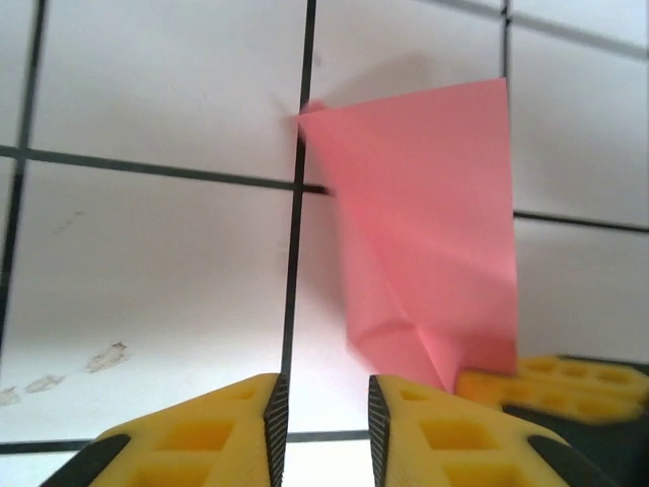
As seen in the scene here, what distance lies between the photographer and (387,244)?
0.571 feet

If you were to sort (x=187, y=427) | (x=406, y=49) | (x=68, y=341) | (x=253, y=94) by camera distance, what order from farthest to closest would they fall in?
1. (x=406, y=49)
2. (x=253, y=94)
3. (x=68, y=341)
4. (x=187, y=427)

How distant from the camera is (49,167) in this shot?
5.60 inches

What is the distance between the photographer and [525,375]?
147mm

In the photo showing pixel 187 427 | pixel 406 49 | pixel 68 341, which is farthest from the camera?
pixel 406 49

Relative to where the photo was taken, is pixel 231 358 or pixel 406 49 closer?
pixel 231 358

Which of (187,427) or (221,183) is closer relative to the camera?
(187,427)

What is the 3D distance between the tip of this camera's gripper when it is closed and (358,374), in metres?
0.077

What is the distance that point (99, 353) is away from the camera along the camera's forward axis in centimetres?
14.2

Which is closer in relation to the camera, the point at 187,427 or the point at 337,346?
the point at 187,427

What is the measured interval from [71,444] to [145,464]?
0.108 m

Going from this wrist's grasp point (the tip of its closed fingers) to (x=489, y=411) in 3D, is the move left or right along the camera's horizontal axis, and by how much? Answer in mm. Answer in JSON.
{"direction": "right", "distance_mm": 28}

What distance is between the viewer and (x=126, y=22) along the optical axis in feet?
0.500

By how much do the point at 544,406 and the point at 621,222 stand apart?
136 mm

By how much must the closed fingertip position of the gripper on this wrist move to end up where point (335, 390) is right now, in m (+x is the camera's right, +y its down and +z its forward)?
(0.004, 0.025, 0.071)

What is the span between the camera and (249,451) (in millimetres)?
62

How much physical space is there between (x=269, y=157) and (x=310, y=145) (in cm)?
1.9

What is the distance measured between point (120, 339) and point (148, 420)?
87mm

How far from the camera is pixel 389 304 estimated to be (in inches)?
6.84

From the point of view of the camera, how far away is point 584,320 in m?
0.200

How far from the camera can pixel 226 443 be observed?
0.062 metres

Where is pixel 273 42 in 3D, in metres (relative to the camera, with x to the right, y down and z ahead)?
(-0.021, -0.085, 0.167)

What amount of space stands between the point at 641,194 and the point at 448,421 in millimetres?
219

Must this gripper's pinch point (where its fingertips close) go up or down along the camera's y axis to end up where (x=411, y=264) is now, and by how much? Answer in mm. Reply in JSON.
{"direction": "up", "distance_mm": 26}

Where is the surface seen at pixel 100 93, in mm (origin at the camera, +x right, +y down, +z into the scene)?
(-83, -57, 148)

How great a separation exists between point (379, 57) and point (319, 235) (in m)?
0.086

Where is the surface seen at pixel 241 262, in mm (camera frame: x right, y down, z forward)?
(-32, 6, 158)
